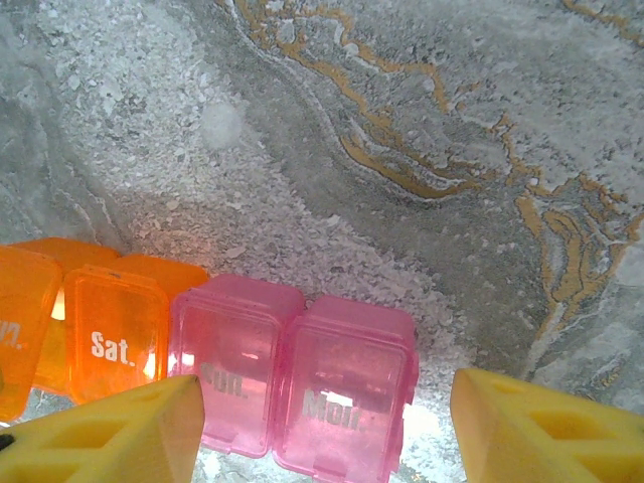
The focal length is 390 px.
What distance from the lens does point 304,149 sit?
101 mm

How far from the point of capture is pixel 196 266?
114 mm

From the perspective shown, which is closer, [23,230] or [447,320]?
[447,320]

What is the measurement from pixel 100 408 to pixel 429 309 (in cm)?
7.6

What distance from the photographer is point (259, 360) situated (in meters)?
0.089

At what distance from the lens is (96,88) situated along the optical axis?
0.366 feet

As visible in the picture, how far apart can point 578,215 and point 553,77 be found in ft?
0.103

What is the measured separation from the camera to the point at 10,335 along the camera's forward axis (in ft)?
0.313

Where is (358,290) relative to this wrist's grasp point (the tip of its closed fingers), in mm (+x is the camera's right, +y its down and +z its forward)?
(8, -23, 11)

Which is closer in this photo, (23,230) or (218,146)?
(218,146)

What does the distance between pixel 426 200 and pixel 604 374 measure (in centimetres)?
6.0

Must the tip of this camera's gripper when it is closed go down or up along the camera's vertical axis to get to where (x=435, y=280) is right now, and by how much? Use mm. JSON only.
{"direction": "up", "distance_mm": 26}

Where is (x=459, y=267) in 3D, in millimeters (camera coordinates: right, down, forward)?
(34, 6, 98)

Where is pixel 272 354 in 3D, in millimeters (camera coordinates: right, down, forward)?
(-11, 25, 87)

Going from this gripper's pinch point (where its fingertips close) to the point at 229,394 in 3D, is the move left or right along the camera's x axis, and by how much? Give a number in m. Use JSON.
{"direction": "left", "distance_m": 0.023}

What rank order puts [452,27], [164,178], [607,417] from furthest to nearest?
[164,178], [452,27], [607,417]

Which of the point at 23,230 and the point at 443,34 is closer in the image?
the point at 443,34

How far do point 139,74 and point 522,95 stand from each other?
0.324 feet

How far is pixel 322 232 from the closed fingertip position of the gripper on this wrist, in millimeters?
39

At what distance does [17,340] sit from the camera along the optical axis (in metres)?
0.095

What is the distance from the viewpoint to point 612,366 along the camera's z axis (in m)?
0.094

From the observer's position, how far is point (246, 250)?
110 millimetres

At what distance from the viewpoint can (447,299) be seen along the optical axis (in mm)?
100

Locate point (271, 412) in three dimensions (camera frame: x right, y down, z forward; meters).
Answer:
(-0.012, 0.039, 0.091)

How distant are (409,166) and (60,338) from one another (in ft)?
0.326

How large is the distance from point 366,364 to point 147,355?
53 mm

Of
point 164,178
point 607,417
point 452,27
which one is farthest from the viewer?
point 164,178
